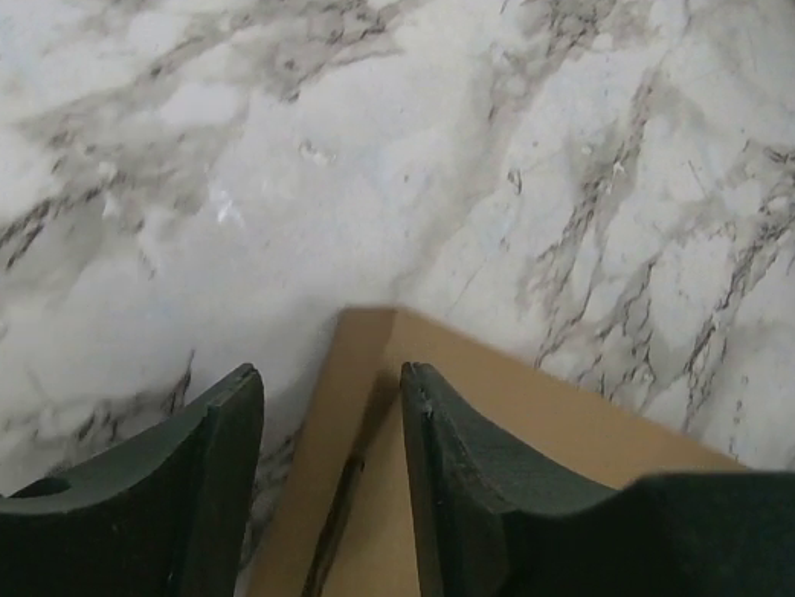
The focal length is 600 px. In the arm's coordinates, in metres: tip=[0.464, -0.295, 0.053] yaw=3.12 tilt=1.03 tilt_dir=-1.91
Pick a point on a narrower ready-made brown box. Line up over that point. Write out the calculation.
Narrower ready-made brown box: pixel (333, 593)
Going straight down, the gripper lands at: (287, 373)
Offset right in the picture: about 0.000 m
Offset up in the picture: about -0.053 m
Picture right, in the arm's axes = (cos(yaw), sin(yaw)) = (cos(3.12), sin(3.12)) = (-1.000, 0.022)
Picture up, in the arm's axes = (-sin(yaw), cos(yaw)) = (-0.022, -1.000)
Move = offset right * picture right + offset up * picture up = 0.000 * (-1.000, 0.022) + (-0.053) * (-0.022, -1.000) = (0.001, 0.053) m
Goal = tip + move = (0.464, -0.295) + (0.001, 0.053) = (0.465, -0.242) m
Distance to move = sqrt(0.001^2 + 0.053^2) = 0.053 m
Lined up to begin with (within 0.02 m)? 0.053 >= 0.02, so no
